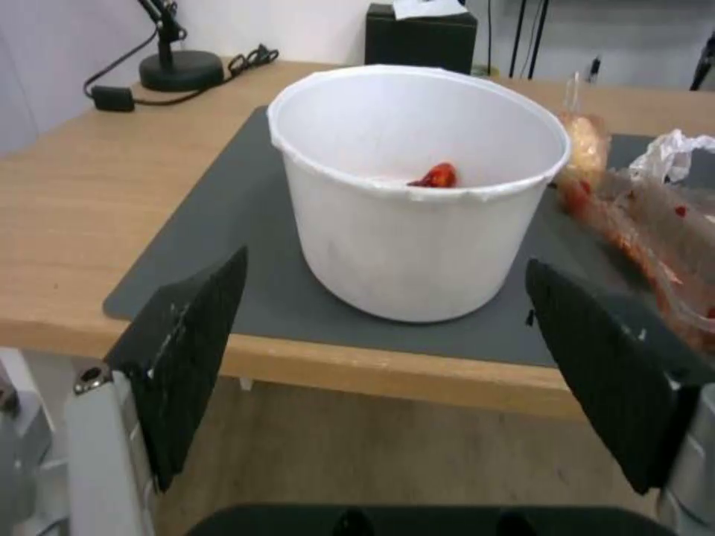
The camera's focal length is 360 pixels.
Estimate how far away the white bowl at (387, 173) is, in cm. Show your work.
Physical span ≈ 20.4 cm
Endpoints: (268, 111), (519, 243)
Span in pixels = √((519 − 268)² + (243 − 111)²) = 284 px
Depth = focal length × physical span / span in pixels = 360 × 20.4 / 284 = 25.9 cm
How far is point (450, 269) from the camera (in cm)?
25.1
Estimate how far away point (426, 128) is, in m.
0.396
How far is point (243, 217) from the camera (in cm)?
37.1
